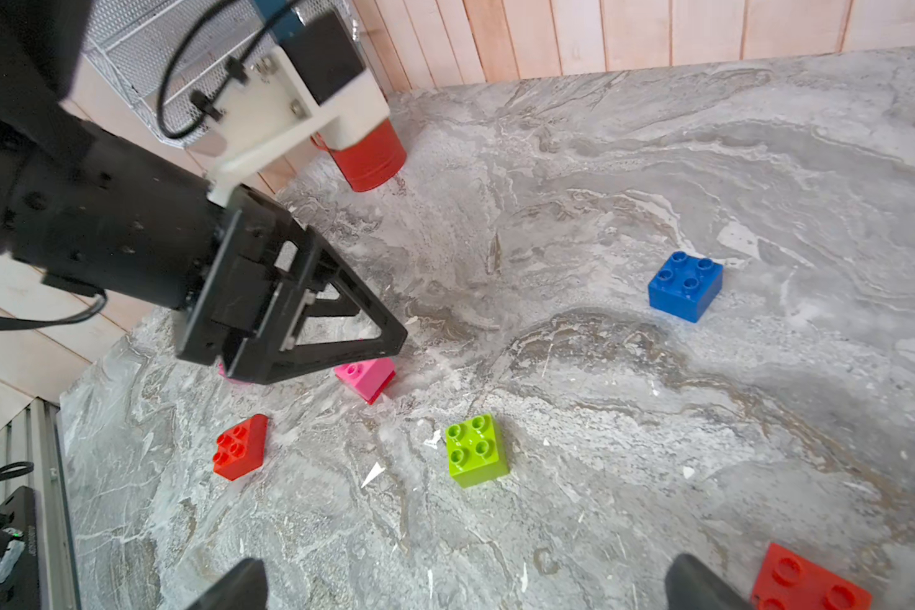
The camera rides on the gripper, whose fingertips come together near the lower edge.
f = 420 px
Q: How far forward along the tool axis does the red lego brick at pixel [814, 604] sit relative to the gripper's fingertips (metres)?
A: approx. 0.039 meters
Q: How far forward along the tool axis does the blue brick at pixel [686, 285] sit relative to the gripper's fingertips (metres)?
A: approx. 0.185 meters
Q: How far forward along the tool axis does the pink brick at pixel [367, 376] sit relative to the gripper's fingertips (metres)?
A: approx. 0.220 meters
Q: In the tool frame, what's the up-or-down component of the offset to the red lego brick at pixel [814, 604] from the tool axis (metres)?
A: down by 0.065 meters
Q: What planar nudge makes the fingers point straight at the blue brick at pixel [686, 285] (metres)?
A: right by 0.132 meters, up by 0.003 meters
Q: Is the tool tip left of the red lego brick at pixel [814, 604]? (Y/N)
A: Y
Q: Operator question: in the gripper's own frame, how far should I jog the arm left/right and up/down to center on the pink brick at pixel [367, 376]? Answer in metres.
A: left by 0.084 meters, down by 0.080 meters
